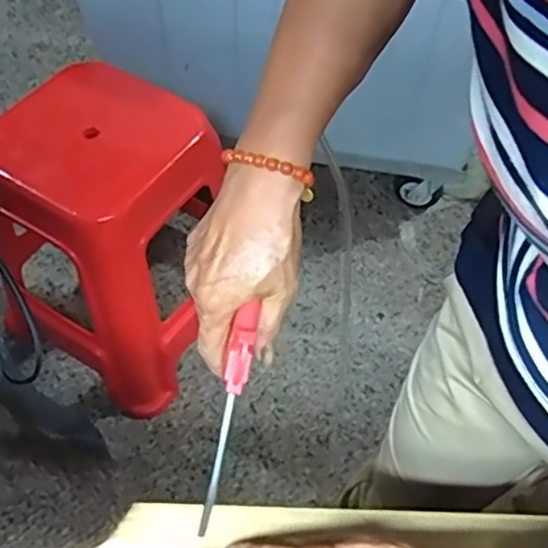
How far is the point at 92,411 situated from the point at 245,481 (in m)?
0.333

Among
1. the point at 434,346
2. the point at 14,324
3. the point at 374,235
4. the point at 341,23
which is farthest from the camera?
the point at 374,235

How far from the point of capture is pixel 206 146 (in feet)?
3.506

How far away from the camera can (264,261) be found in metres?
0.410

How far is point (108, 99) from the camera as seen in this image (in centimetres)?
108.9

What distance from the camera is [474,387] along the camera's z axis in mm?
554

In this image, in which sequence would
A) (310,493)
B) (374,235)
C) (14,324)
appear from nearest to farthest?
(310,493)
(14,324)
(374,235)

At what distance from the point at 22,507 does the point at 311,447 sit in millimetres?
885

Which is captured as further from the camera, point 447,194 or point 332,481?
point 447,194

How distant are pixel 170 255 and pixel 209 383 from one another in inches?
15.10

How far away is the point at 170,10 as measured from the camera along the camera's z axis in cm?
121.4

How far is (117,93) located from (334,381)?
0.703 meters

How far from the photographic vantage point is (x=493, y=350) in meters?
0.516

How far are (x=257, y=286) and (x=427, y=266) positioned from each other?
117.6cm

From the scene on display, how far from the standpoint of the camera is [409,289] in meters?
1.482

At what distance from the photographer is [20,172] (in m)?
0.977

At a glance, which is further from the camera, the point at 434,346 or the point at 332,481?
the point at 332,481

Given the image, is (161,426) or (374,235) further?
(374,235)

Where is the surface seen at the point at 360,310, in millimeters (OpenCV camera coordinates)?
(192, 81, 1434)

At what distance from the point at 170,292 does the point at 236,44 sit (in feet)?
1.822

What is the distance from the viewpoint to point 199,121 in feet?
3.479

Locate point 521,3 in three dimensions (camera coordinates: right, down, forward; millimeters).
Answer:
(96, -105, 251)

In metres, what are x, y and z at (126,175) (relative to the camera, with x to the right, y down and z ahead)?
(-0.229, -0.152, 1.001)
